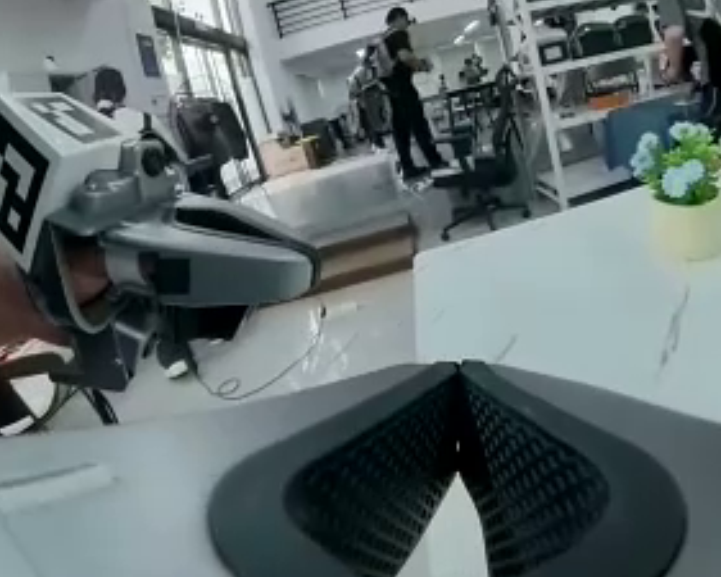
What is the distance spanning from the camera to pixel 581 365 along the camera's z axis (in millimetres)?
373

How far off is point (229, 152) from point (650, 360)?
4.196 m

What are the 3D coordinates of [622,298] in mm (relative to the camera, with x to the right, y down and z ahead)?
(324, 30, 423)

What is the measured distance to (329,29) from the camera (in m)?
4.252

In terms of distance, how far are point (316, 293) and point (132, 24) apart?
3244 millimetres

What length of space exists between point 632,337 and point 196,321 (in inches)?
16.19

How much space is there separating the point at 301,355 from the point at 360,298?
1.681 feet

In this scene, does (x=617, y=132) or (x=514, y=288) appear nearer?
(x=514, y=288)

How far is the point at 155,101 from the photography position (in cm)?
349.8

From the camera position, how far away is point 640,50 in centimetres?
177.0

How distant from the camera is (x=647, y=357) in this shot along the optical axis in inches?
13.17

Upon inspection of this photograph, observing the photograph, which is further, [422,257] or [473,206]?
[473,206]

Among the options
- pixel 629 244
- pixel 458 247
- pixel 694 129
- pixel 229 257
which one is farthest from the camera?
pixel 458 247

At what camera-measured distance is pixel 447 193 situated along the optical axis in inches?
116.87

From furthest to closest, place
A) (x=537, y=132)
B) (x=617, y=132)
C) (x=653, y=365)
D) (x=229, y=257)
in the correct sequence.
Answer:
1. (x=537, y=132)
2. (x=617, y=132)
3. (x=653, y=365)
4. (x=229, y=257)

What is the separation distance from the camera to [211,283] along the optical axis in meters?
0.188

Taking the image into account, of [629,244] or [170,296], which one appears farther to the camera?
[629,244]

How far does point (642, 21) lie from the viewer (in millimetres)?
1717

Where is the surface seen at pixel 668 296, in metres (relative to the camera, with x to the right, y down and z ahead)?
(0.366, 0.032, 0.382)

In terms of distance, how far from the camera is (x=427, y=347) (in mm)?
509

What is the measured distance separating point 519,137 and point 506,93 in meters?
0.376

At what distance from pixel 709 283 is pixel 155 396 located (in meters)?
2.377

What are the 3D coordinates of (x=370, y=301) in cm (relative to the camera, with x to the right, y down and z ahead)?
(5.6, 7.6, 229.9)
